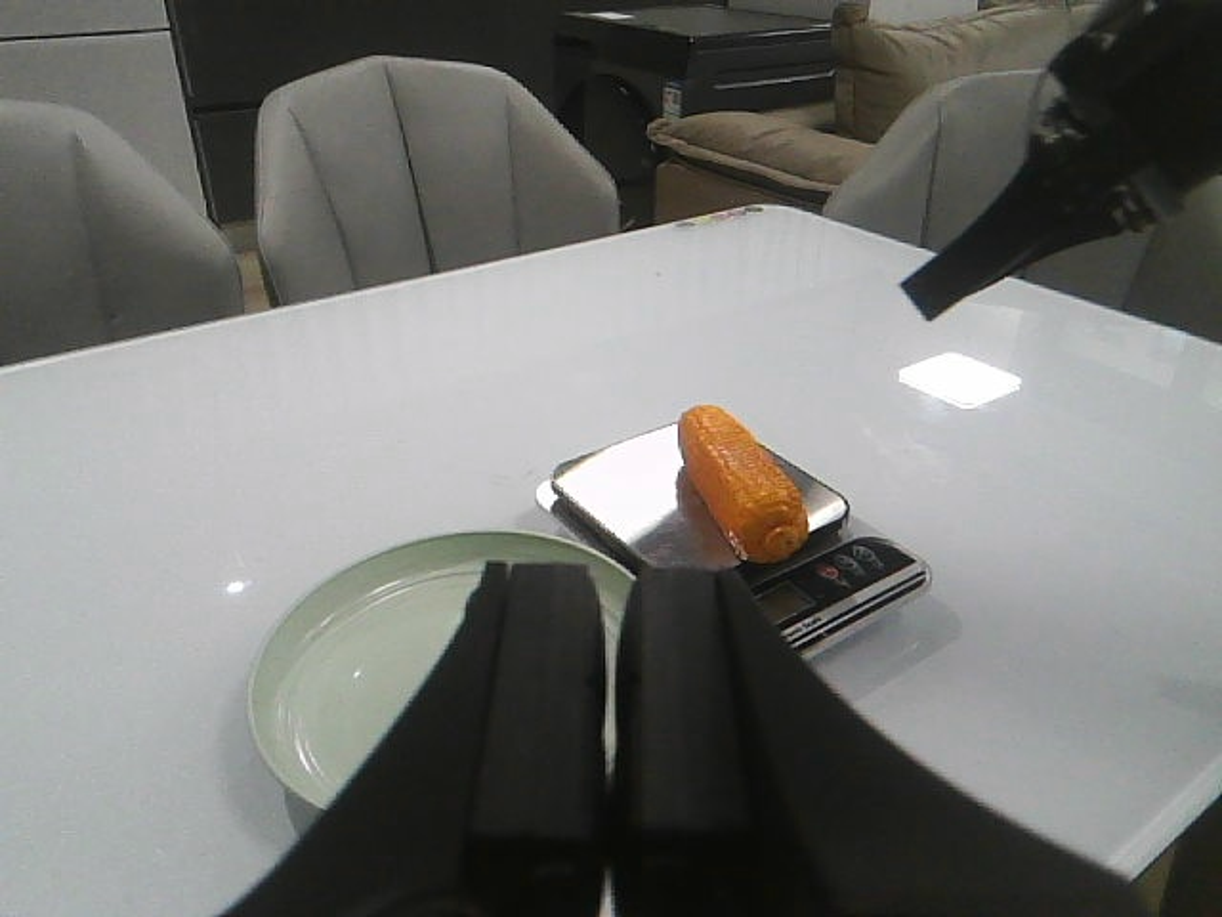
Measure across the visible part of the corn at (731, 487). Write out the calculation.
True size: about 4.4 cm
Edges: (706, 504), (773, 460)
Size in the image = sqrt((773 - 706)^2 + (504 - 460)^2) = 80 px
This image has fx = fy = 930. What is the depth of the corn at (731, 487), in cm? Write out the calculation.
Distance from the camera = focal length * true size / size in the image = 930 * 4.4 / 80 = 51.2 cm
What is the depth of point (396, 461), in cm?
65.6
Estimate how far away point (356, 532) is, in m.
0.58
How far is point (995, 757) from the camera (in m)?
0.43
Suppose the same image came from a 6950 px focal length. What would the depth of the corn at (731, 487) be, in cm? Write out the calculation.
Distance from the camera = focal length * true size / size in the image = 6950 * 4.4 / 80 = 382.3 cm
